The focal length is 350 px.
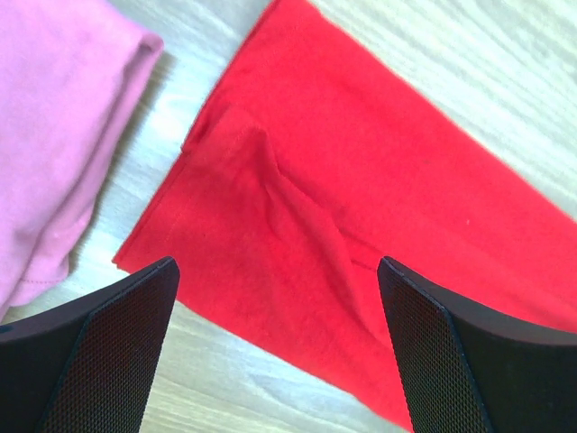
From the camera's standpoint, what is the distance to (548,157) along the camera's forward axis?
27.6 centimetres

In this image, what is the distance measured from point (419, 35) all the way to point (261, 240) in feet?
0.580

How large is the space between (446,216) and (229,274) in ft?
0.542

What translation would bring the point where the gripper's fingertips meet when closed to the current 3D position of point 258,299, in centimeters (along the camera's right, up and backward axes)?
(-1.6, -3.6, -9.7)

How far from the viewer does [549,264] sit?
0.290 metres

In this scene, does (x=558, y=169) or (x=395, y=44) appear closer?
(x=395, y=44)

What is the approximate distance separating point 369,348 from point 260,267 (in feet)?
0.354

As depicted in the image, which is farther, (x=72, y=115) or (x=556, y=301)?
(x=556, y=301)

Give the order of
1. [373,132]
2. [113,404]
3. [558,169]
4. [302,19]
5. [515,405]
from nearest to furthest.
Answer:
1. [515,405]
2. [113,404]
3. [302,19]
4. [373,132]
5. [558,169]

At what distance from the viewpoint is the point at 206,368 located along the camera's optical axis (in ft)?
0.814

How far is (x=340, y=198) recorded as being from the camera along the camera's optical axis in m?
0.246

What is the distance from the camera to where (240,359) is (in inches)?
9.93

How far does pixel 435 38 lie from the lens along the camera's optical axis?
0.794ft

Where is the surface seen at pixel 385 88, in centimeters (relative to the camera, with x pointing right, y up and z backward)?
(6.4, 9.0, -23.9)

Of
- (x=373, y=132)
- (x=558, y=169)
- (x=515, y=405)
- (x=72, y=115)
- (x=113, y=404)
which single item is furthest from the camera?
(x=558, y=169)

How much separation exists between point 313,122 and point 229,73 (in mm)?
61

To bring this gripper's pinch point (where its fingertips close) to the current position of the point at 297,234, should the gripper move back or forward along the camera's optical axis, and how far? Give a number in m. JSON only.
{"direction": "forward", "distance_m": 0.095}

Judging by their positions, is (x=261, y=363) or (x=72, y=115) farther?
(x=261, y=363)

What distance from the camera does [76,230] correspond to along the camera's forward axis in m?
0.206

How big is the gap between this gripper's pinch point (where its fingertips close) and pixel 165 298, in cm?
4.5

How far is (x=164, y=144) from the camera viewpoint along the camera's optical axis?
0.219 meters

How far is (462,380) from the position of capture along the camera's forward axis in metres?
0.077

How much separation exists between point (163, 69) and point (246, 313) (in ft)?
0.545

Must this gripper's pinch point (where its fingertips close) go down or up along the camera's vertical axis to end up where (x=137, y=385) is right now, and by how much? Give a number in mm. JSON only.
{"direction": "down", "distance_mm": 34}

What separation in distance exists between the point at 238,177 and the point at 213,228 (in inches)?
1.48

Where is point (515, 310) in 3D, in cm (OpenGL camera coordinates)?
(18.6, -7.4, -28.9)

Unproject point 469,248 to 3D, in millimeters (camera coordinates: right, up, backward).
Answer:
(138, -21, -271)
